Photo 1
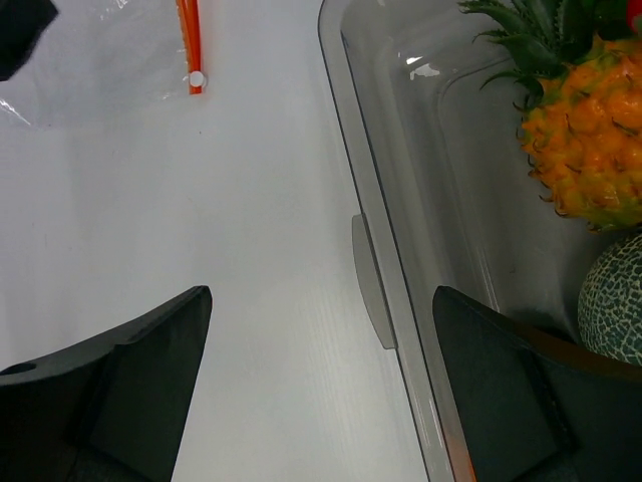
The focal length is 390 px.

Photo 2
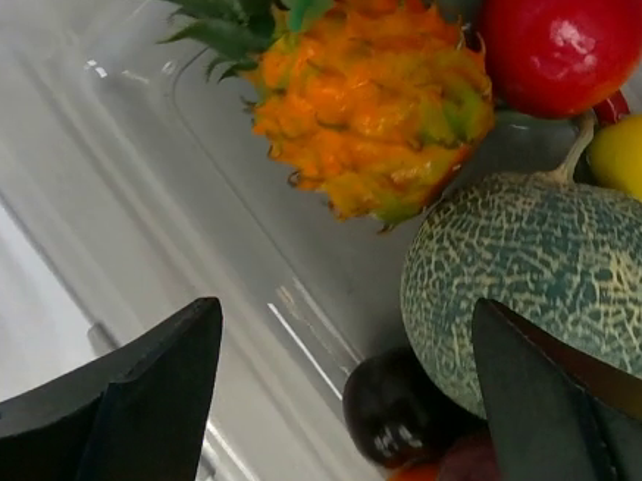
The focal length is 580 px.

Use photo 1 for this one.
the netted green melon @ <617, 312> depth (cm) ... 20.2
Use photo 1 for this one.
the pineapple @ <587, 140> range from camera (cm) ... 21.1
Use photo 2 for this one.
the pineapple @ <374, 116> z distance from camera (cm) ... 22.1
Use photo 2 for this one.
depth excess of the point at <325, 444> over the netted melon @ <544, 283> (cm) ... 15.6
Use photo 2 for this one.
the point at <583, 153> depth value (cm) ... 27.9
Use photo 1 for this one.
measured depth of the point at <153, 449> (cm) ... 10.0
